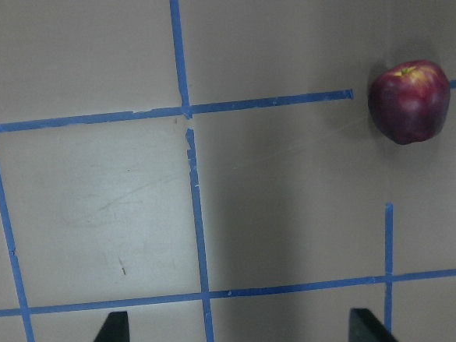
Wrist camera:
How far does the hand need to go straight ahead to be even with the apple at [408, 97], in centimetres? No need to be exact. 22 cm
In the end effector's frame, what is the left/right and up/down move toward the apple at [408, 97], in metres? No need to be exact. right by 0.19 m / up by 0.12 m
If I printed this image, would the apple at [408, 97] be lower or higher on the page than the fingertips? higher
